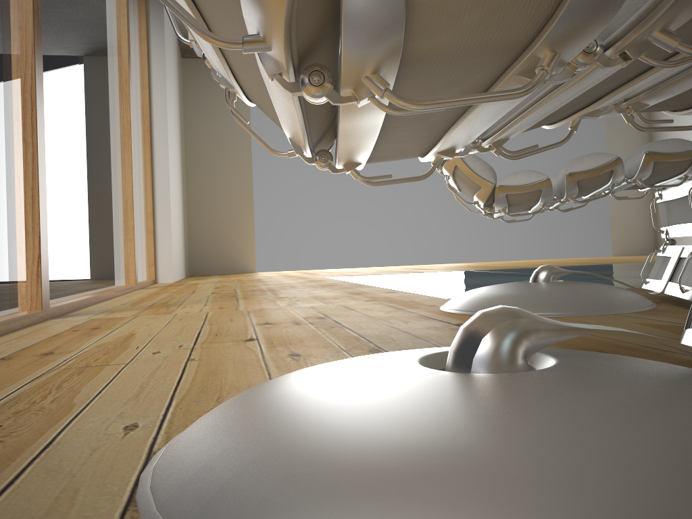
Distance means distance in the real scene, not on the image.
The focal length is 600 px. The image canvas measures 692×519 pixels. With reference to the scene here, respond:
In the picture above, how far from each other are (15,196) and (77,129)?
81cm

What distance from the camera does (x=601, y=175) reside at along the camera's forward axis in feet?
4.39

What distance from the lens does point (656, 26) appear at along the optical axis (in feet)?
1.03

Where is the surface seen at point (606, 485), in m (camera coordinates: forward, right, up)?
(0.29, 0.13, -0.12)

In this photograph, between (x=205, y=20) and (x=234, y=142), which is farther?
(x=234, y=142)

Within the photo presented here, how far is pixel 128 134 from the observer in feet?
11.9

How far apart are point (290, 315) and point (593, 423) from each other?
1325 mm

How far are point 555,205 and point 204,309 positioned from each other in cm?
113

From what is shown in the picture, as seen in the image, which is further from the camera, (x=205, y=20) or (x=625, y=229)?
(x=625, y=229)

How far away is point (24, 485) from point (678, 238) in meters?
8.29

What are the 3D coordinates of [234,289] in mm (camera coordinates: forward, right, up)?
(3166, -588, -254)

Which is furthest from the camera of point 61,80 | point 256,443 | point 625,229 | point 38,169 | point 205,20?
point 625,229

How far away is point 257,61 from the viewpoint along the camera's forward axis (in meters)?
0.38

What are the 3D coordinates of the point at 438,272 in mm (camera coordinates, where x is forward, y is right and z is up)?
(4592, 707, -234)

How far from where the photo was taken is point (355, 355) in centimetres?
94

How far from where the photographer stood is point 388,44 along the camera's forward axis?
0.29 meters

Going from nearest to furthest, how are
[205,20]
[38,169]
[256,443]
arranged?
[256,443] → [205,20] → [38,169]

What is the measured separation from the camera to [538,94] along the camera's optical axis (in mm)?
474

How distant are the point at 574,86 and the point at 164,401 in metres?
0.53

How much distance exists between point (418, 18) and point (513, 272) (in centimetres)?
387

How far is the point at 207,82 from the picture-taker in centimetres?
679

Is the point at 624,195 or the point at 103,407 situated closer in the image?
the point at 103,407

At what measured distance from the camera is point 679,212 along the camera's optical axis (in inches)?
61.0
